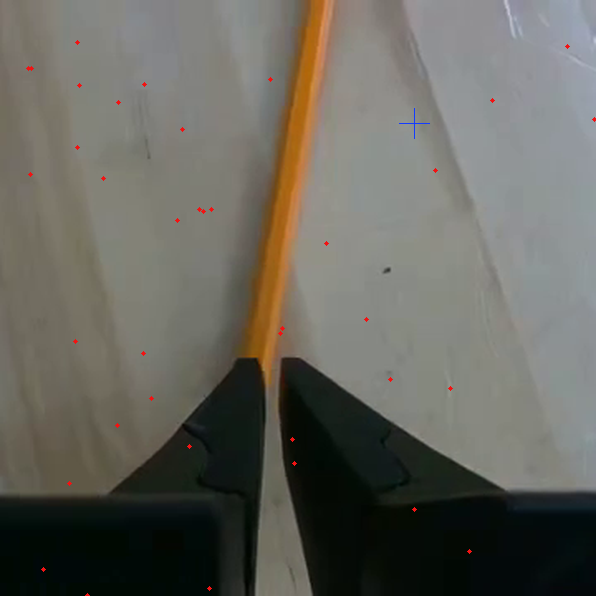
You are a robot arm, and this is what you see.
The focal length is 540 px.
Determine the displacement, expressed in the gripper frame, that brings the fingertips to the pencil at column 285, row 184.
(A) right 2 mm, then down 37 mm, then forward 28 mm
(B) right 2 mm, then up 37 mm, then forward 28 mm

(B) right 2 mm, then up 37 mm, then forward 28 mm

